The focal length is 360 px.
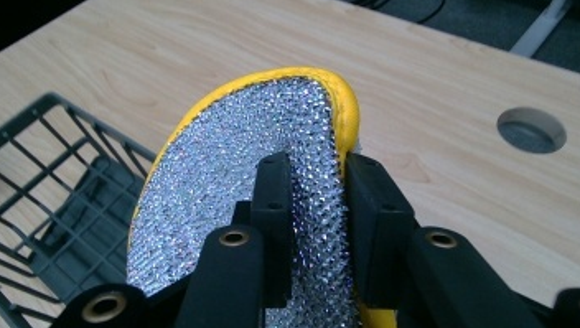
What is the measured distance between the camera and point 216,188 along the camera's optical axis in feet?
0.358

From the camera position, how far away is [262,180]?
8.6 centimetres

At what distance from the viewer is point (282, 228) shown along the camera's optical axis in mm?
74

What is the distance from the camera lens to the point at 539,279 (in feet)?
0.732

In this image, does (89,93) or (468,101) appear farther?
(89,93)

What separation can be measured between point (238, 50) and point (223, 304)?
1.204 feet

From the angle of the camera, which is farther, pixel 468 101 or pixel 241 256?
pixel 468 101

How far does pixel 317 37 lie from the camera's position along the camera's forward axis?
1.276 feet

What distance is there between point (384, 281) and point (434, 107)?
10.61 inches

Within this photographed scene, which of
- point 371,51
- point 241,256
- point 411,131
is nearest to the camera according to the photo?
point 241,256

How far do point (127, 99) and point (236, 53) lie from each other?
4.77 inches

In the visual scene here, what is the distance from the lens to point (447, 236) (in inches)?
2.81

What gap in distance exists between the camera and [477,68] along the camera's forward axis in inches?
13.29

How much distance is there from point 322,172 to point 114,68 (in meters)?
0.374

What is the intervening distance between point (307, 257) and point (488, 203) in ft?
0.717

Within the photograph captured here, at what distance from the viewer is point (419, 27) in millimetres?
381

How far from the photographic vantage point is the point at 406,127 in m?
0.304

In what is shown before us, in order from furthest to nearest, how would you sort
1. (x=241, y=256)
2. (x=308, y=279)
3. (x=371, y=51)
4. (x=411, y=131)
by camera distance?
1. (x=371, y=51)
2. (x=411, y=131)
3. (x=308, y=279)
4. (x=241, y=256)

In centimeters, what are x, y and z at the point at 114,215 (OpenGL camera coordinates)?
(-11.9, -3.5, -24.2)

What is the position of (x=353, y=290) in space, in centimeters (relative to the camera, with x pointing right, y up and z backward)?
(1.5, -3.0, -8.3)

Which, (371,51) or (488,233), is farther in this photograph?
(371,51)

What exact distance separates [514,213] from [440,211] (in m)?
0.050

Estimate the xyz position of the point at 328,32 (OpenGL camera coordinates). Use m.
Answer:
(0.042, 0.143, -0.392)
